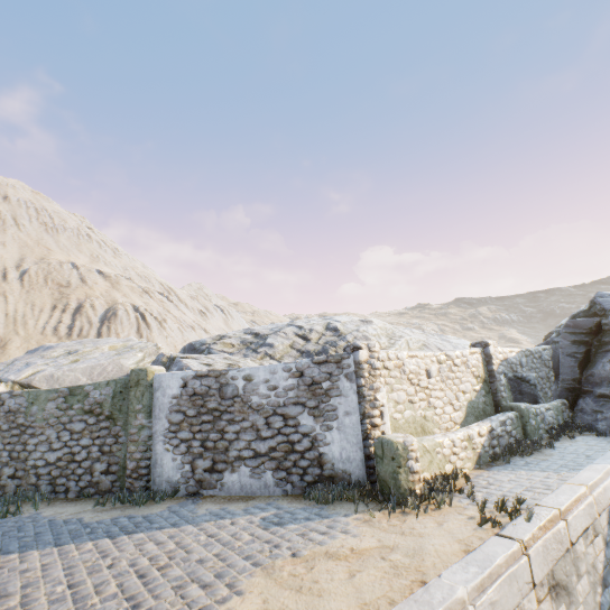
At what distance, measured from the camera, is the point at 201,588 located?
480 centimetres

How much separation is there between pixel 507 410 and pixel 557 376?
19.3 ft

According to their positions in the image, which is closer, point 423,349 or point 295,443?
point 295,443

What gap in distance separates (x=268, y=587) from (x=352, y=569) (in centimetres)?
110

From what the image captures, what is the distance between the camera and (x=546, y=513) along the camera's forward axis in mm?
5532

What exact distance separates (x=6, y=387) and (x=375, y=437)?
13454 mm

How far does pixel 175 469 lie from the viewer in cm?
928

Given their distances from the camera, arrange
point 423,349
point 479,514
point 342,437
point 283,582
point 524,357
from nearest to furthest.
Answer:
point 283,582
point 479,514
point 342,437
point 524,357
point 423,349

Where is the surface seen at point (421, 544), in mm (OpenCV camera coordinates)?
(1702, 3481, 5278)

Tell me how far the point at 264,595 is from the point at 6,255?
63.3 metres

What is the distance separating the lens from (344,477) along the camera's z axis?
798cm

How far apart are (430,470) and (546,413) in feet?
22.6

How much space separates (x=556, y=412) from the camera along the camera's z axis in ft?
40.6

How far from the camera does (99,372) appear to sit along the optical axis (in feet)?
47.6

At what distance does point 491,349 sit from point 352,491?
291 inches

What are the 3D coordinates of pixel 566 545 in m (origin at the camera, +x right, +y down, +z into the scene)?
(3.95, 3.62, 5.37)

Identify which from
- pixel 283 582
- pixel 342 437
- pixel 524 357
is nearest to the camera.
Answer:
pixel 283 582

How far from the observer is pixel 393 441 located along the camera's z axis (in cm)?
714

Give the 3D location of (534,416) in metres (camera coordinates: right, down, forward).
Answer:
(7.30, 3.55, 11.22)

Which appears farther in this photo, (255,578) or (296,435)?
(296,435)

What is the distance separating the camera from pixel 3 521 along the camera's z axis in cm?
861

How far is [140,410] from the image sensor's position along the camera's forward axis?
9.73m

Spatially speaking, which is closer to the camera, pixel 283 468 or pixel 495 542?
pixel 495 542
